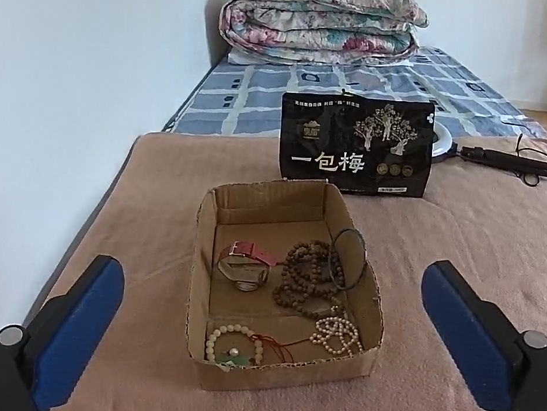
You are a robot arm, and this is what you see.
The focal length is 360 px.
### hey, in this photo is the cardboard box @ (282, 214) on the left or right side of the black snack bag @ (370, 146)?
left

### If the robot picked up the cardboard box @ (282, 214) and carried it over to the black snack bag @ (370, 146), would it move up or down in the image?
up

### Is the black snack bag @ (370, 146) too wide relative to a 10 cm gripper opening? (yes/no)
yes

